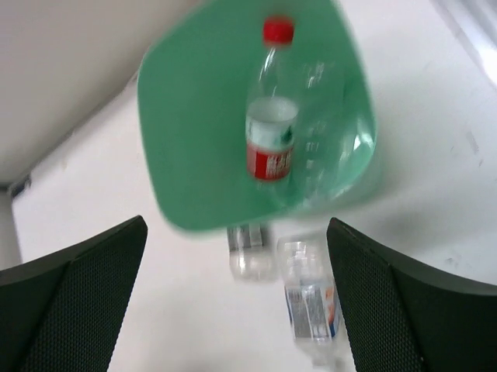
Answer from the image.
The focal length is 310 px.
<question>Out of the mint-green bin at (196, 75) and the red cap at (278, 27), which one is the farther away?</question>
<answer>The mint-green bin is farther.</answer>
<question>Say how far the red cap at (278, 27) is from the red-capped bottle at (272, 105). I need it in cm.</question>
<answer>Roughly 8.4 cm in a straight line.</answer>
<question>What's the distance from my viewpoint to the red-capped bottle at (272, 105)? I need it in cm.</question>
<answer>Roughly 35.7 cm.</answer>
<question>Can the hand, opened 1.9 cm, get around the red cap at (278, 27)? Return a boolean.</question>
<answer>False</answer>
